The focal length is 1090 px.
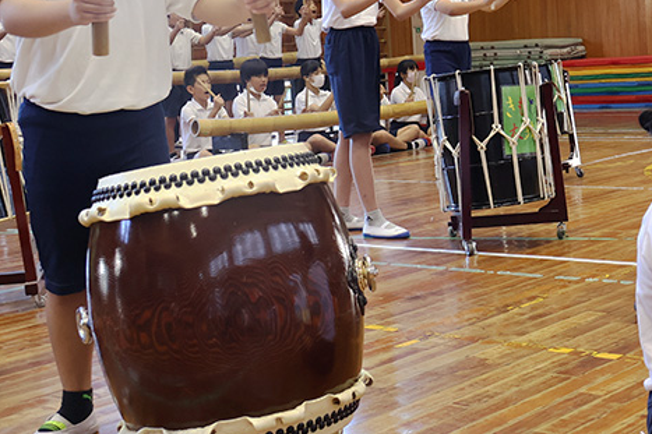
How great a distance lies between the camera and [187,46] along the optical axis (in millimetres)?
10542

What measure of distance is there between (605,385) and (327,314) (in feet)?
3.37

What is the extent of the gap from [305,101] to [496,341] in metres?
5.47

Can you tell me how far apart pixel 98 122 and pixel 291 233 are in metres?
0.71

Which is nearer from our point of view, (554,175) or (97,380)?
(97,380)

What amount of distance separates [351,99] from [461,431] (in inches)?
112

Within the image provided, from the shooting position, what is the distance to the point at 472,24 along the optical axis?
15144mm

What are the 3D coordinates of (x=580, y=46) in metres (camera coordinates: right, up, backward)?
(3.25, 2.18, -13.57)

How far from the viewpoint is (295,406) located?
7.26 feet

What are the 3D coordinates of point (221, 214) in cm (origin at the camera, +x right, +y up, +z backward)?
(-20, 1, -213)

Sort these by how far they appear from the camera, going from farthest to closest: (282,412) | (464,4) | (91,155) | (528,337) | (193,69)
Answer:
1. (193,69)
2. (464,4)
3. (528,337)
4. (91,155)
5. (282,412)

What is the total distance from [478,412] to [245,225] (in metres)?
0.97

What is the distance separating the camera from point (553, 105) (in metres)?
4.80

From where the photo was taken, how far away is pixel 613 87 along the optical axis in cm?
1216

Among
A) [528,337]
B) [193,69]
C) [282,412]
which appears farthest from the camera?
[193,69]

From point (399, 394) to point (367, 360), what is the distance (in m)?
0.37

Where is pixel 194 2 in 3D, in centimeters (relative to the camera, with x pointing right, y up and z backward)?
(-33, 55, -277)

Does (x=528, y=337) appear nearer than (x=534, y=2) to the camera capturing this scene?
Yes

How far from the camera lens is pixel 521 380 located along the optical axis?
300 centimetres

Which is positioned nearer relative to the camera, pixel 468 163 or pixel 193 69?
pixel 468 163

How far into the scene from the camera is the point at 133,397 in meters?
2.25

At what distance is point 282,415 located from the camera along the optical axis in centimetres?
219

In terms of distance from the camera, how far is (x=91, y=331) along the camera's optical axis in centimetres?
243
